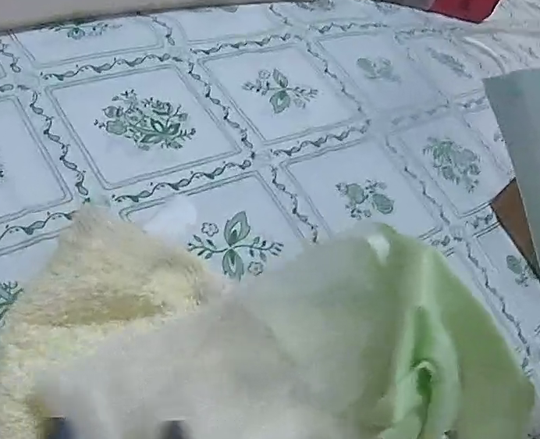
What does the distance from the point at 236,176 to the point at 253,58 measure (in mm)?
105

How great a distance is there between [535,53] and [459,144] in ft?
1.001

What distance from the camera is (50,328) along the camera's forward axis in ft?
0.565

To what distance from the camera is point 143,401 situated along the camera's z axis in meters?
0.150

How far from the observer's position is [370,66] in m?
0.420

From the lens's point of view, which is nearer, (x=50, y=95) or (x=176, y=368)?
(x=176, y=368)

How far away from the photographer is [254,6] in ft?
1.331

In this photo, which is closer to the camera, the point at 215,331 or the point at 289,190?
the point at 215,331

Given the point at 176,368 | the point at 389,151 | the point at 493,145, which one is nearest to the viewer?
the point at 176,368

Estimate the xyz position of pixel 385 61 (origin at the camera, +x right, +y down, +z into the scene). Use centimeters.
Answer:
(9.4, -12.2, 43.6)

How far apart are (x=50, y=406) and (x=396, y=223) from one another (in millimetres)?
236

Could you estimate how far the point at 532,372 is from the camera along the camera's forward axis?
0.317 meters

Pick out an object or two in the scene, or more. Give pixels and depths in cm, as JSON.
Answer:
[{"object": "white cloth", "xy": [213, 365], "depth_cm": 16.5}, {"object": "light green cloth", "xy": [432, 343], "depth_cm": 18.6}, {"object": "pale yellow towel", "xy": [88, 296], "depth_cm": 17.5}]

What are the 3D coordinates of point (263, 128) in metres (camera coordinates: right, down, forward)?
(-0.003, -0.052, 0.334)

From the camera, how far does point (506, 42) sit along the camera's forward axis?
58.8 centimetres

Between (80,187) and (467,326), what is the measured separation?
0.179 meters

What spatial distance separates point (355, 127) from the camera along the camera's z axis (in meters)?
0.369

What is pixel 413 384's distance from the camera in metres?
0.181
